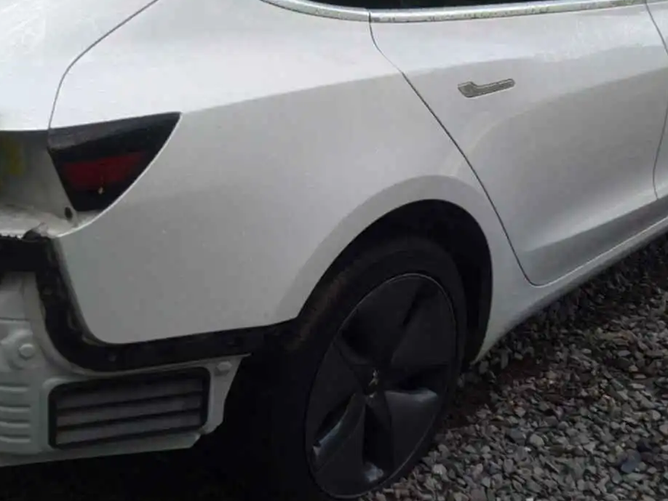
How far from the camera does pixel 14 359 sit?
76.1 inches

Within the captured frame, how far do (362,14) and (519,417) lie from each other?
134 cm

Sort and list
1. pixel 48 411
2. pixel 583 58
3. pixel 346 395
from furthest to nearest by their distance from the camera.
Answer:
pixel 583 58 > pixel 346 395 > pixel 48 411

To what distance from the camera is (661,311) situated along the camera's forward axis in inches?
150

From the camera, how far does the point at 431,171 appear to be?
242cm

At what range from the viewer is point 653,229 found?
3473 mm

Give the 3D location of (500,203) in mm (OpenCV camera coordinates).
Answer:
(423, -120, 2698)

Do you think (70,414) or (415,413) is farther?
(415,413)

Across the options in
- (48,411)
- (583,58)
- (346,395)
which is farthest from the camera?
(583,58)

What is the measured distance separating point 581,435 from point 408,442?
632 mm

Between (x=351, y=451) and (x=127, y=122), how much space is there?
3.35ft

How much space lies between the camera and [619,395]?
326cm

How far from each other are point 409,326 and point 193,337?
0.66 meters

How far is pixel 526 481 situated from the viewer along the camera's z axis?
9.24 ft

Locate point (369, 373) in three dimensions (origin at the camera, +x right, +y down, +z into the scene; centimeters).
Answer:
(8, 29, 248)

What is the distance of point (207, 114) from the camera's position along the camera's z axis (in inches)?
78.3

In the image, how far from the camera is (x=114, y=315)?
1946 millimetres

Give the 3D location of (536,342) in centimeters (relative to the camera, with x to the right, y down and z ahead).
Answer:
(67, 31, 355)

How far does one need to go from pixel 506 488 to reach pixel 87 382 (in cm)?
126

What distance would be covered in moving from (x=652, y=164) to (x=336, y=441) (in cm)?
153

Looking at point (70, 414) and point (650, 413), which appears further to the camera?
point (650, 413)

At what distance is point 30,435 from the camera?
6.57 ft
